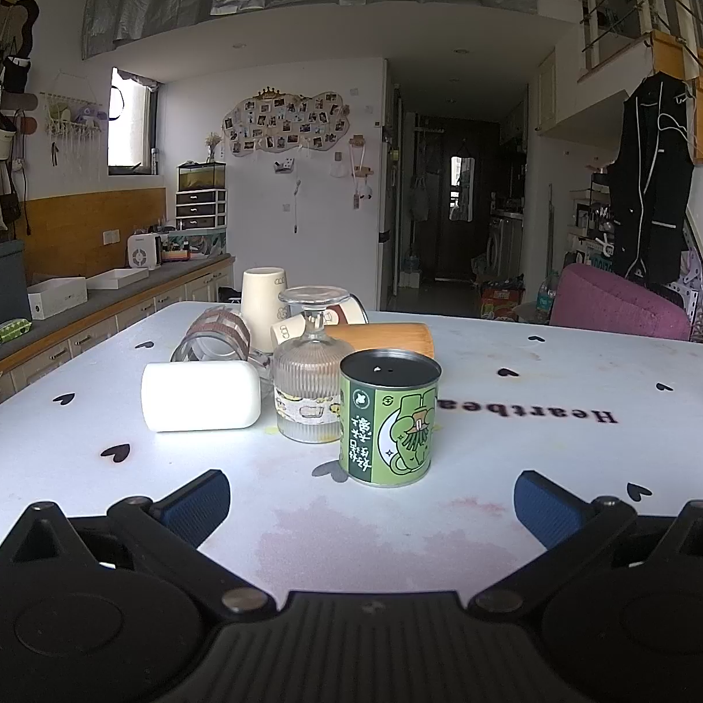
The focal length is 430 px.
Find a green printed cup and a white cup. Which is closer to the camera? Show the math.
Green printed cup: pixel (391, 417), depth: about 28.0 cm
White cup: pixel (201, 395), depth: about 33.6 cm
Compare the depths: 28.0 < 33.6
Closer: green printed cup
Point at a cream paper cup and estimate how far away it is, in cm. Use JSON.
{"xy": [262, 307], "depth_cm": 51.3}
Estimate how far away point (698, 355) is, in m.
0.600
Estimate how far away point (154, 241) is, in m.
2.295
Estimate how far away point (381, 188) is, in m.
2.631
